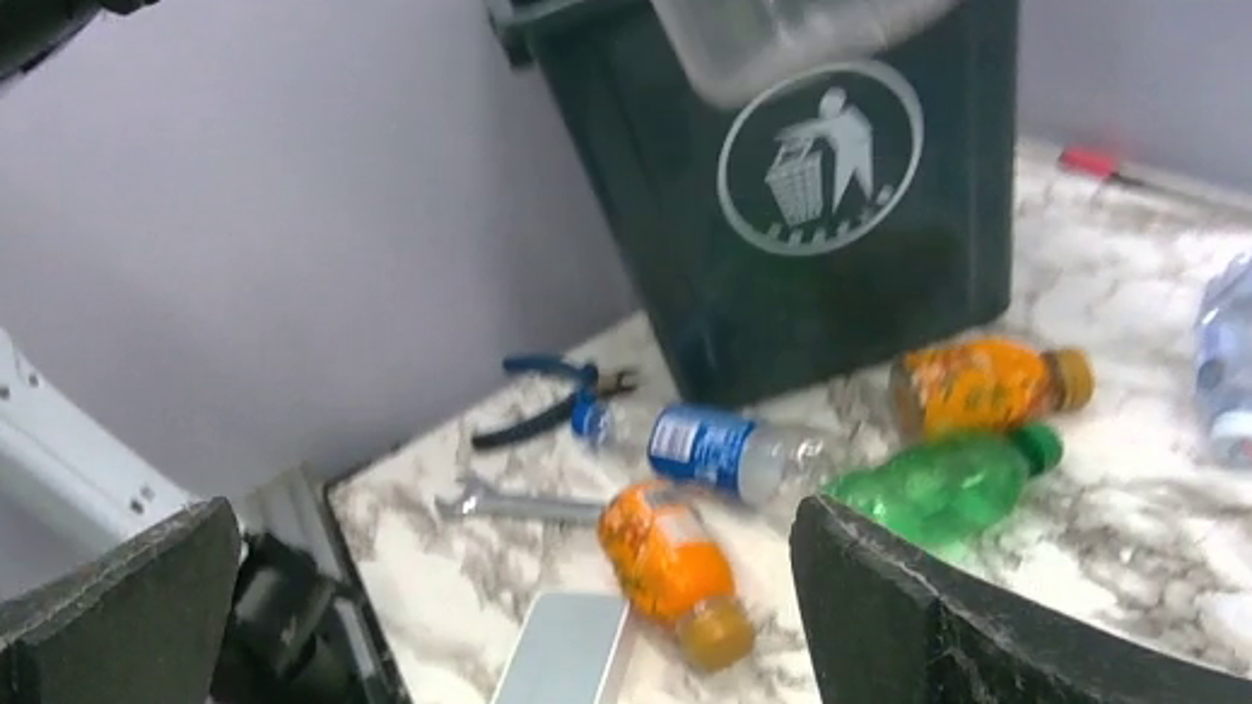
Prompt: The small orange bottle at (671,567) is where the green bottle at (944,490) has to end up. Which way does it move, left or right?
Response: left

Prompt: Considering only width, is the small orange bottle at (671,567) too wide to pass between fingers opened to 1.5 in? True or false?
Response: true

